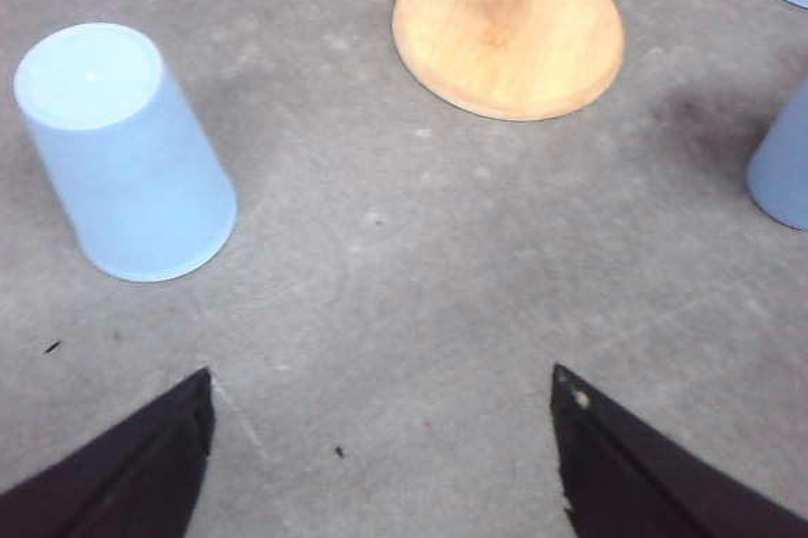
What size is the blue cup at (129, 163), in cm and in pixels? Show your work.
Actual size ≈ 12.7 cm
Edge pixels: (63, 30), (184, 272)
Apparent size = √((184 − 63)² + (272 − 30)²) = 271 px
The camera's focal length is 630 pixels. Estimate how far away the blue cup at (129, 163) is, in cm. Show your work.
Distance from the camera = focal length × actual size ÷ apparent size = 630 × 12.7 ÷ 271 = 29.5 cm
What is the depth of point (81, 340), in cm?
31.6
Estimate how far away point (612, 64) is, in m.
0.410
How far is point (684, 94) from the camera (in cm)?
41.3
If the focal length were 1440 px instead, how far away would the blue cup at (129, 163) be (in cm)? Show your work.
Distance from the camera = focal length × actual size ÷ apparent size = 1440 × 12.7 ÷ 271 = 67.5 cm
